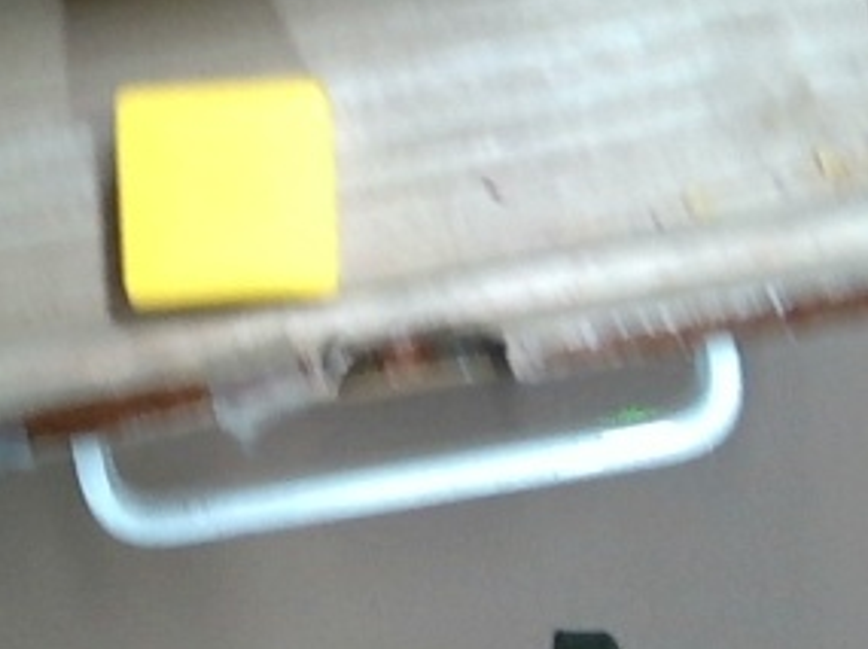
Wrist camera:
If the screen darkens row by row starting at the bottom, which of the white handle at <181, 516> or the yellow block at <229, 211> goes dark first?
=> the white handle
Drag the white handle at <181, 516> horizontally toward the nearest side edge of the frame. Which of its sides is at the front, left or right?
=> left
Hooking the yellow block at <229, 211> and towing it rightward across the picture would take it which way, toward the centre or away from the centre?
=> toward the centre
